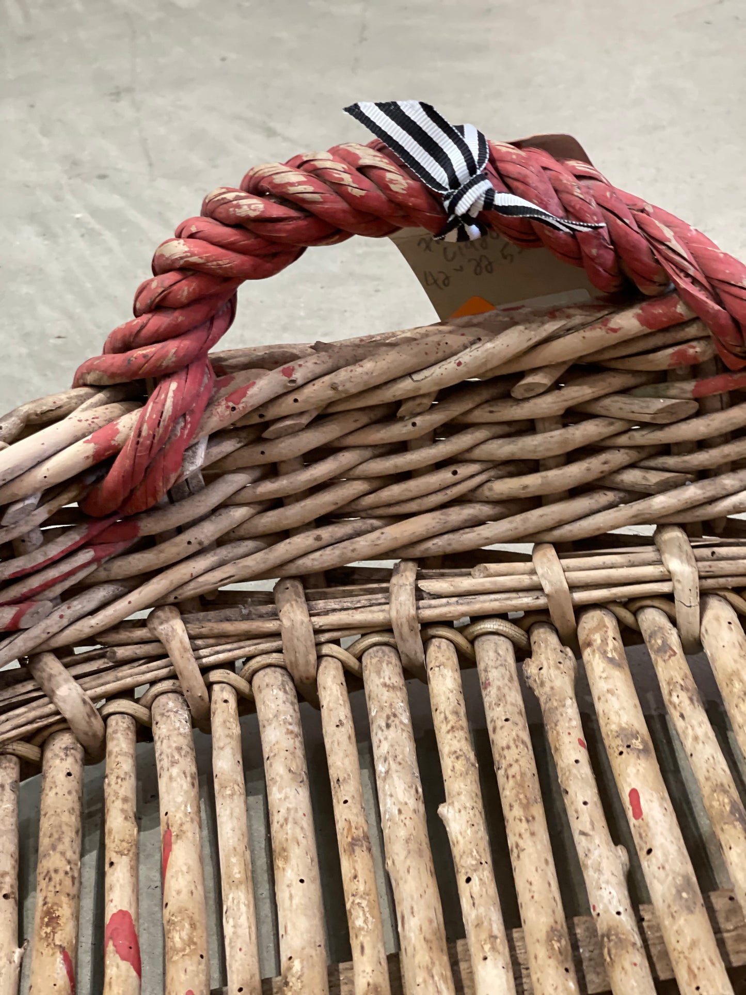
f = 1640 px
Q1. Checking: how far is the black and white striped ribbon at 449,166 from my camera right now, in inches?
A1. roughly 23.7 inches

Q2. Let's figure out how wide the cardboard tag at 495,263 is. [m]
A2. roughly 0.065 metres

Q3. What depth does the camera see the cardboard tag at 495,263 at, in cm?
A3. roughly 66.5 centimetres

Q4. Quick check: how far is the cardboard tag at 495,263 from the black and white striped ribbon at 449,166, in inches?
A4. roughly 2.8 inches

